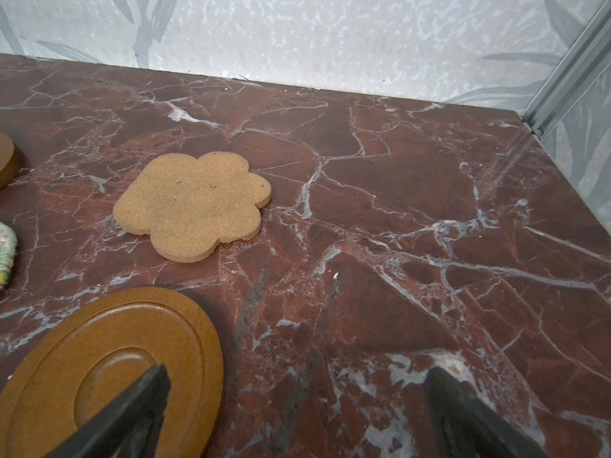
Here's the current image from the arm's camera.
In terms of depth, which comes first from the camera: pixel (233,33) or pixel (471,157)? pixel (471,157)
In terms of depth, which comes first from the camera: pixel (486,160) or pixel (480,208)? pixel (480,208)
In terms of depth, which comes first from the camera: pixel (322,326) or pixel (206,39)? pixel (322,326)
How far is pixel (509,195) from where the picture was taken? about 0.265 metres
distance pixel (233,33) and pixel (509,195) about 0.391 metres
